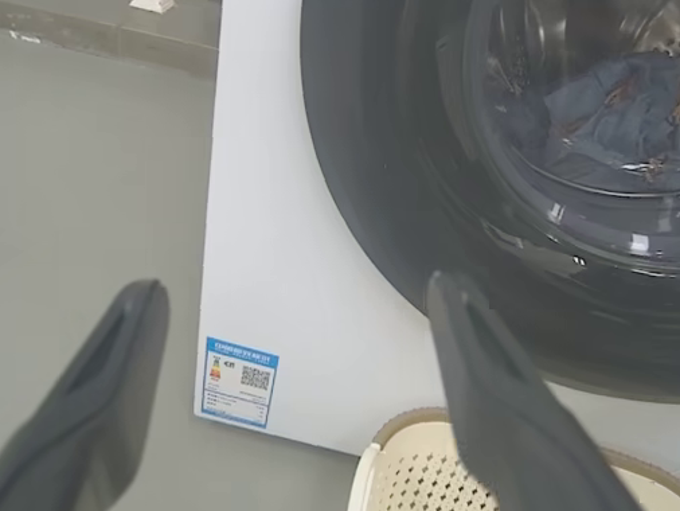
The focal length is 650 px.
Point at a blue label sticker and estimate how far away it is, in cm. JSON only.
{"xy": [242, 367], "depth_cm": 55.8}
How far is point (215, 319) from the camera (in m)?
0.536
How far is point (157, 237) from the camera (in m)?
0.821
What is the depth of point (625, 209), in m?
0.491
